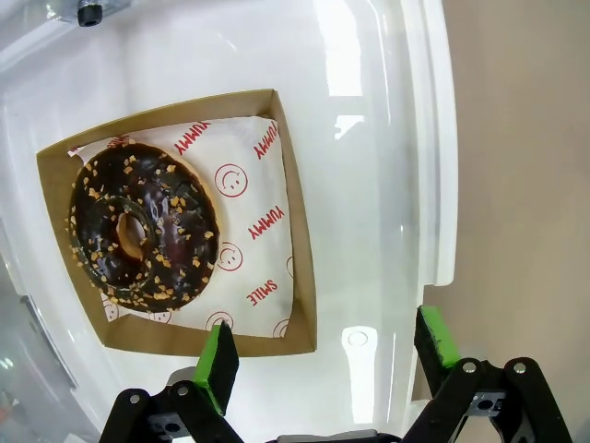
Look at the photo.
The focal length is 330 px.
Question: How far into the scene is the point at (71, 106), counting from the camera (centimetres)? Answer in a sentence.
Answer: From the lens, the point at (71, 106) is about 16.2 centimetres away.

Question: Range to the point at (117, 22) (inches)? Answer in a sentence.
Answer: The point at (117, 22) sits 5.4 inches from the camera.

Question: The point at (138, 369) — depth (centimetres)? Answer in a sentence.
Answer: The camera sees the point at (138, 369) at a depth of 23.4 centimetres.

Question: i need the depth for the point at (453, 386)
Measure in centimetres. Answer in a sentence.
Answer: The camera is separated from the point at (453, 386) by 8.6 centimetres.

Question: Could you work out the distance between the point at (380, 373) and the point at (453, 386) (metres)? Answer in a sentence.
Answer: The vector from the point at (380, 373) to the point at (453, 386) has a length of 0.134 metres.

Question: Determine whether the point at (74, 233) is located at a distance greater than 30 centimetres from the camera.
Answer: No.

